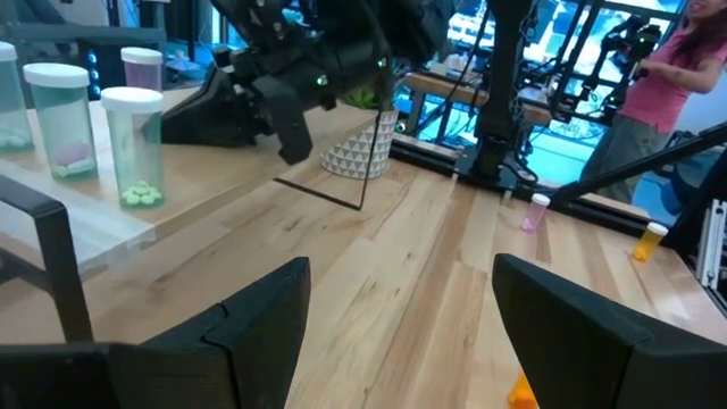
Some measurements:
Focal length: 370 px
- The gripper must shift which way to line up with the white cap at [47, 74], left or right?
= left
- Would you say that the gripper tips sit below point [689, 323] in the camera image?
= no
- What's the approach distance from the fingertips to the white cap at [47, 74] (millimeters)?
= 107
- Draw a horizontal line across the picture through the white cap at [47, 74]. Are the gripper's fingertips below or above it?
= below
